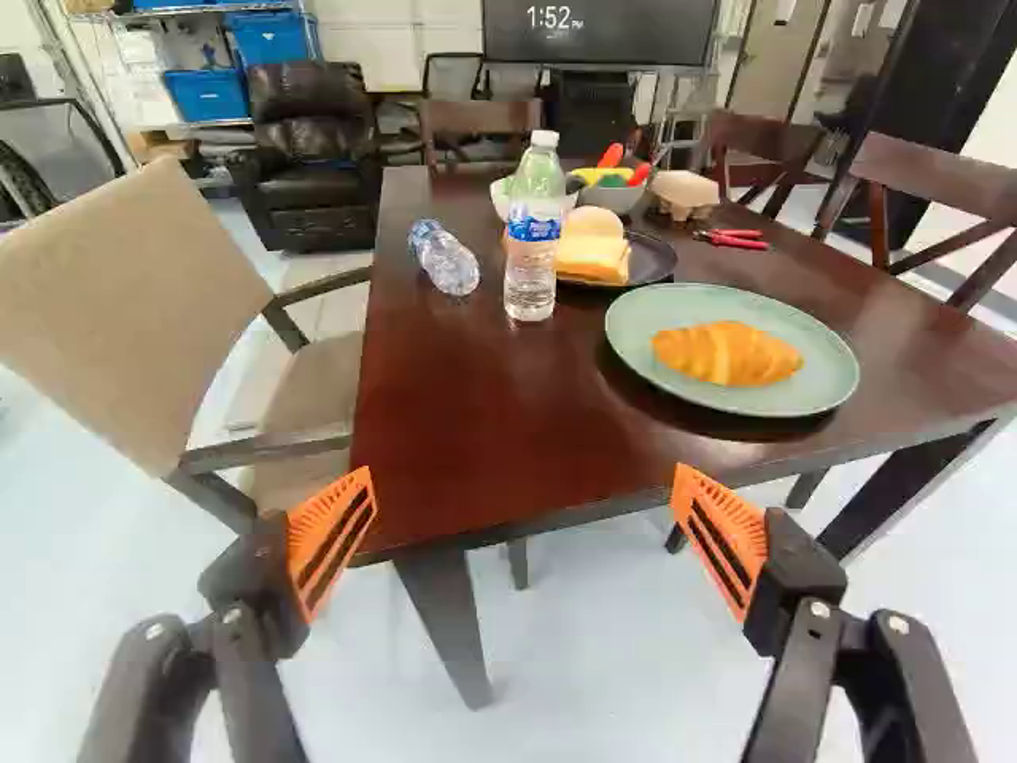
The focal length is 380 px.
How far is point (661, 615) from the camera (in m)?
0.86
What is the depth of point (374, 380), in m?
0.37
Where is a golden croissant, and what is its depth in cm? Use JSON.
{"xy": [730, 355], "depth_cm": 36.2}
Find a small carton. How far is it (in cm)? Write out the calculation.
Pixel: (684, 194)
Edges: (658, 197), (719, 197)
Span in the image = 719 − 658 = 61 px
Real span ≈ 11.4 cm
Depth = focal length × real span / span in the image = 380 × 11.4 / 61 = 71.0 cm
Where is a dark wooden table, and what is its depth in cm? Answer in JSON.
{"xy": [463, 431], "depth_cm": 32.7}
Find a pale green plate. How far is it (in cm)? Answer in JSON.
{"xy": [636, 337], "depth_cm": 42.7}
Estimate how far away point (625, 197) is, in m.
0.73
